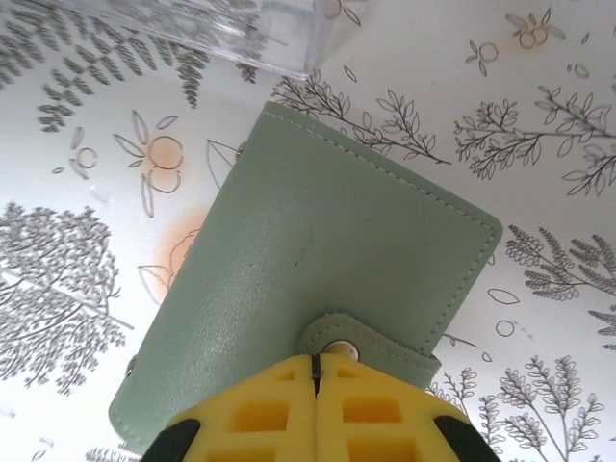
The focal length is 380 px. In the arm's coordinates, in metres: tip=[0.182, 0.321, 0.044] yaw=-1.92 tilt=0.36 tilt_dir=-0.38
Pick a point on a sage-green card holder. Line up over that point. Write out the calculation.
Sage-green card holder: pixel (308, 241)
Going straight down, the gripper lands at: (314, 359)
Error right in the image ≈ -0.001 m
Error up in the image ≈ 0.032 m
Image right, in the arm's axes = (cos(yaw), sin(yaw)) = (cos(-1.92), sin(-1.92)) = (-0.342, -0.940)
Image up, in the arm's axes = (-sin(yaw), cos(yaw)) = (0.940, -0.342)
Move = error right × image right + error up × image up = -0.001 × (-0.342, -0.940) + 0.032 × (0.940, -0.342) = (0.030, -0.010) m
Goal = tip + move = (0.182, 0.321) + (0.030, -0.010) = (0.212, 0.311) m
Distance to move = √(0.030² + (-0.010)²) = 0.032 m
Already lined up (within 0.02 m)? 0.032 ≥ 0.02, so no
